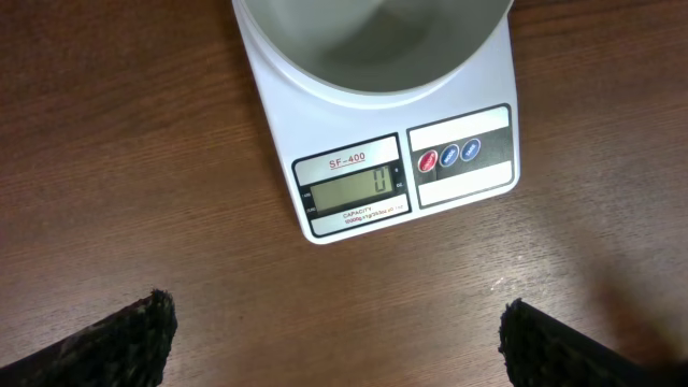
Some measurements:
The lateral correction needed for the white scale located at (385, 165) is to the right.
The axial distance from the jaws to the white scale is 13.7cm.
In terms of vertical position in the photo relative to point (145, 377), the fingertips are further up.
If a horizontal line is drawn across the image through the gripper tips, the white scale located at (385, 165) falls above it.
